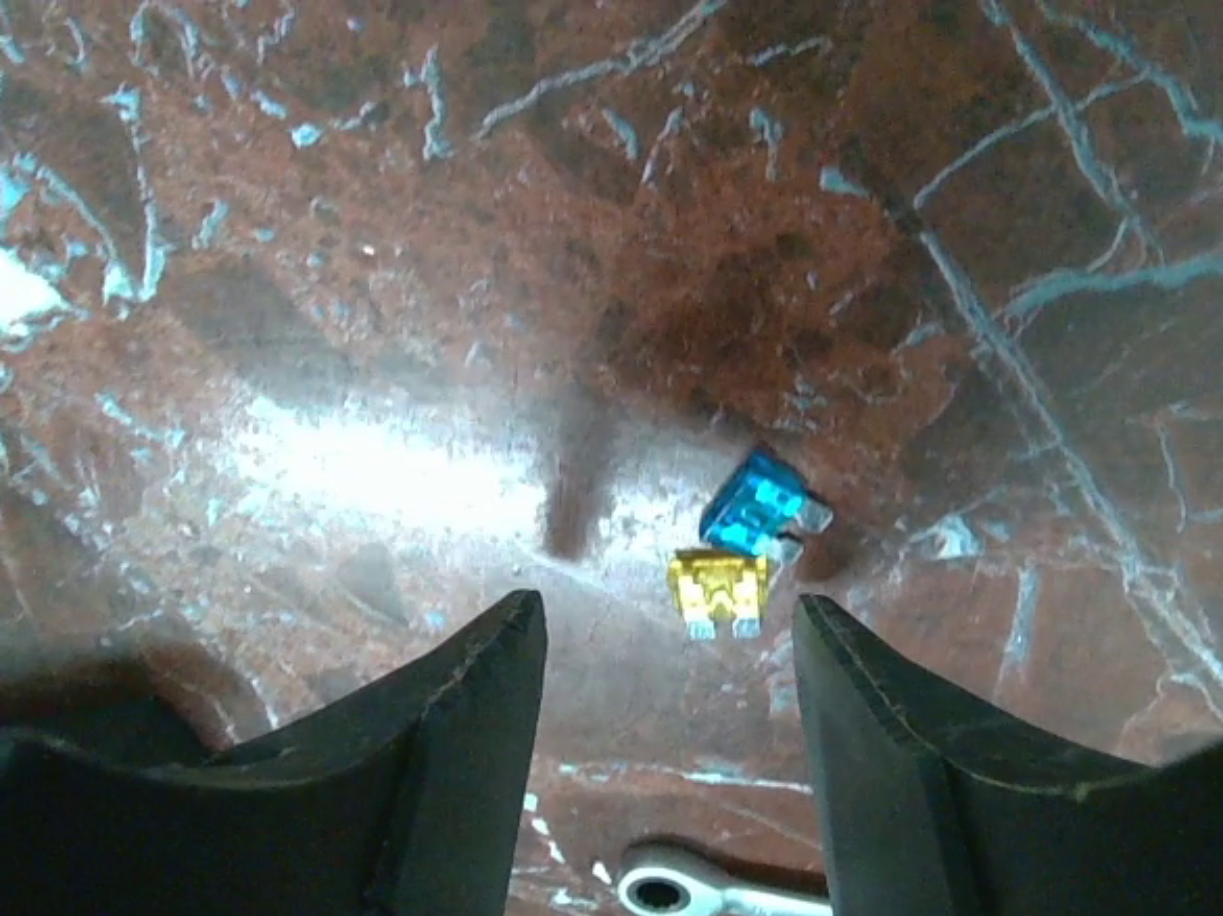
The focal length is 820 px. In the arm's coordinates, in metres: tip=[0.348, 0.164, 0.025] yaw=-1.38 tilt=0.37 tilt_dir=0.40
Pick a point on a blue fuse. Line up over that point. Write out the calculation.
Blue fuse: at (756, 505)
Spot straight below the gripper: (648, 572)
Error right in the picture ≈ 0.020 m
Error up in the picture ≈ 0.018 m
Picture right, in the arm's axes = (cos(yaw), sin(yaw)) = (cos(-1.38), sin(-1.38)) = (0.190, -0.982)
Picture up, in the arm's axes = (-sin(yaw), cos(yaw)) = (0.982, 0.190)
Move = error right × picture right + error up × picture up = 0.020 × (0.190, -0.982) + 0.018 × (0.982, 0.190) = (0.021, -0.016) m
Goal = tip + move = (0.348, 0.164) + (0.021, -0.016) = (0.369, 0.148) m
Length of the move = √(0.021² + (-0.016)²) = 0.026 m
Lined up before the move (within 0.02 m)? 0.026 ≥ 0.02, so no
